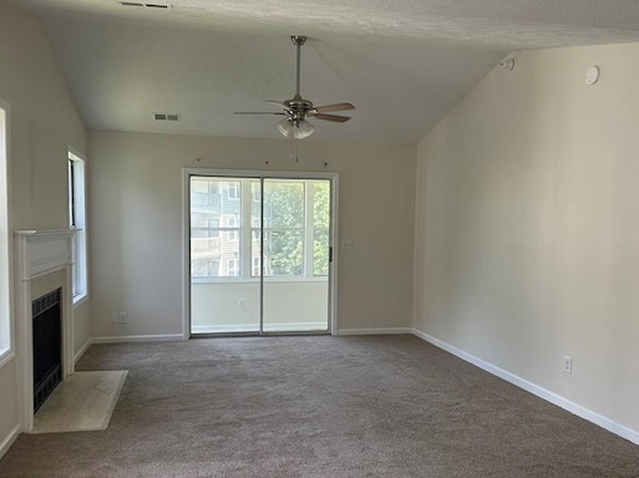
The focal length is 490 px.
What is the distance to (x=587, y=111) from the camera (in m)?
3.64

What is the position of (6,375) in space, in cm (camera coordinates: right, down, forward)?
(-189, 82, 286)

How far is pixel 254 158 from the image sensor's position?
19.5 ft

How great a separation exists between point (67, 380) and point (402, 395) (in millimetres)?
2897

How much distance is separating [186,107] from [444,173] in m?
2.91

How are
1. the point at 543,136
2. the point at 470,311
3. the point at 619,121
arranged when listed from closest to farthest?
the point at 619,121 < the point at 543,136 < the point at 470,311

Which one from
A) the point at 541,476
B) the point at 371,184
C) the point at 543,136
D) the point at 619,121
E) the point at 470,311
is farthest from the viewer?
the point at 371,184

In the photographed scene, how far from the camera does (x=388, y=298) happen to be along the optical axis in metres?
6.35

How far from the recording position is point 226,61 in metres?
4.37

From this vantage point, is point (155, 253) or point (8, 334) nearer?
point (8, 334)

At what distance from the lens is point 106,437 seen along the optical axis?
120 inches

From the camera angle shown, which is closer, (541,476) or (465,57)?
(541,476)

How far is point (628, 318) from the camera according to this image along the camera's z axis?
3.27 meters

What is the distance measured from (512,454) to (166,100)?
4.33 m

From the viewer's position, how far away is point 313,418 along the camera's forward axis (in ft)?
11.3

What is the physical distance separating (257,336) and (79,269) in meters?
2.20

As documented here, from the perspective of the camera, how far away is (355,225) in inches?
245

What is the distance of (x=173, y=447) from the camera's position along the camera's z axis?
293 centimetres

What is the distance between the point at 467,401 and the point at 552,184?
6.02ft

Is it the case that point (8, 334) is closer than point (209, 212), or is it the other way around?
point (8, 334)

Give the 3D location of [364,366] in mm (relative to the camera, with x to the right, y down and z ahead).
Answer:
(438, 1263, 4825)

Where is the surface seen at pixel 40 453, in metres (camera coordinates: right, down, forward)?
(-1.66, 1.28, 2.80)

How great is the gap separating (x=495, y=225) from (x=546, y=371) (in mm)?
1393
